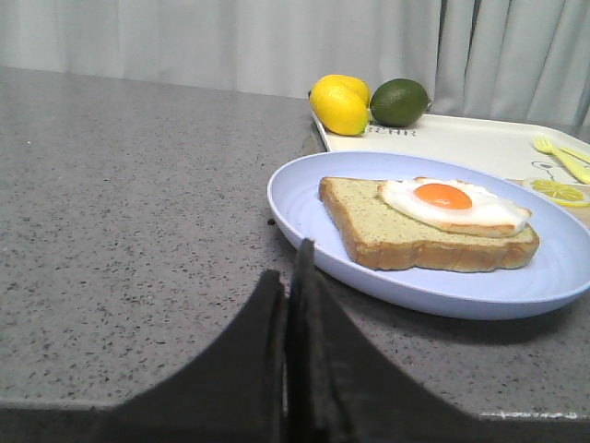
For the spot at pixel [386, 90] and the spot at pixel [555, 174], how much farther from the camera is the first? About 3.9 inches
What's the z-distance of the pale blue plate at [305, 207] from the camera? About 13.9 inches
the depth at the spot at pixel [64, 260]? About 10.4 inches
